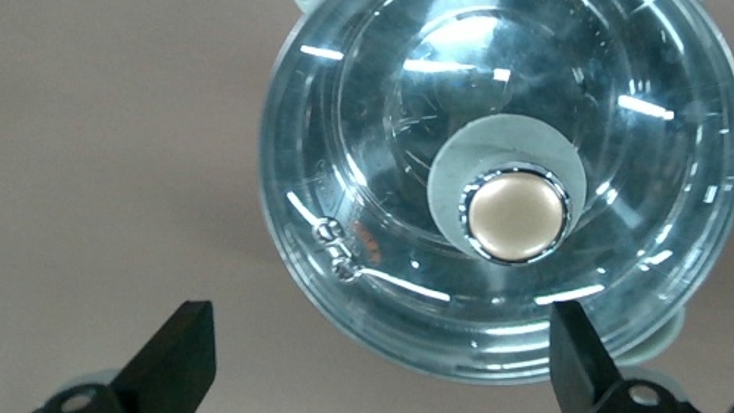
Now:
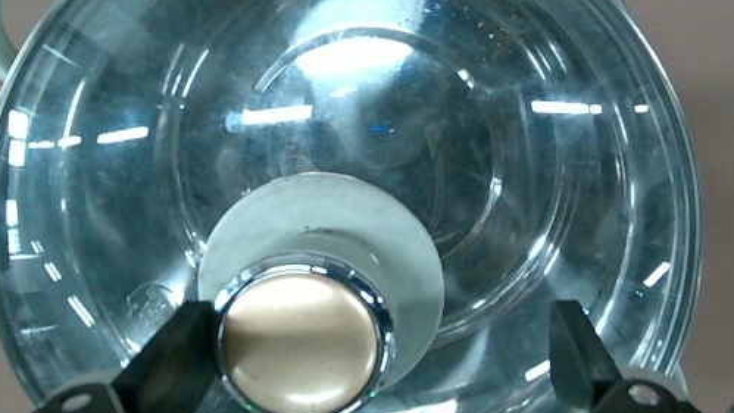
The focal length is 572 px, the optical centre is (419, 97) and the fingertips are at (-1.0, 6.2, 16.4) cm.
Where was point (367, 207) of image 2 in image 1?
[547, 137]
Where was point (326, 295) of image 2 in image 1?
[537, 185]
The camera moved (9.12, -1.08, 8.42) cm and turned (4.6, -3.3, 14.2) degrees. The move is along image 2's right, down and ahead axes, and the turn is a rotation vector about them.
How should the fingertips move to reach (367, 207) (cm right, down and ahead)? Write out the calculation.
Match in image 1: (547, 137)
Lens distortion: small
With the camera's turn undone = (547, 137) rotated by (-4.6, 3.3, -14.2) degrees = (595, 146)
Disparity in x = 595 - 367 = 228 px
Pixels from centre = 595 - 419 = 176 px
Depth = (focal length * move right - pixels from centre * move ahead) / disparity = (572 * 9.12 - 176 * 8.42) / 228 = (5216.64 - 1481.92) / 228 = 3734.72 / 228 = 16.4 cm
Right of the camera = (x - centre x) * depth / focal length = (367 - 419) * 16.4 / 572 = -1.5 cm
Down from the camera = (y - centre y) * depth / focal length = (207 - 97) * 16.4 / 572 = 3.2 cm
From the fingertips = (right, down, depth) - fingertips = (-1.5, 3.2, 16.4) - (-1.0, 6.2, 16.4) = (-0.5, -3.0, 0.0) cm
Would closing now pinch that exact spot? no
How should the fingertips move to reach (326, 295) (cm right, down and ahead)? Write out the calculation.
Match in image 1: (537, 185)
Lens distortion: small
With the camera's turn undone = (537, 185) rotated by (-4.6, 3.3, -14.2) degrees = (598, 197)
Disparity in x = 598 - 326 = 272 px
Pixels from centre = 598 - 419 = 179 px
Depth = (focal length * move right - pixels from centre * move ahead) / disparity = (572 * 9.12 - 179 * 8.42) / 272 = (5216.64 - 1507.18) / 272 = 3709.46 / 272 = 13.6 cm
Right of the camera = (x - centre x) * depth / focal length = (326 - 419) * 13.6 / 572 = -2.2 cm
Down from the camera = (y - centre y) * depth / focal length = (295 - 97) * 13.6 / 572 = 4.7 cm
From the fingertips = (right, down, depth) - fingertips = (-2.2, 4.7, 13.6) - (-1.0, 6.2, 16.4) = (-1.2, -1.5, -2.8) cm
Would closing now pinch that exact spot? maybe
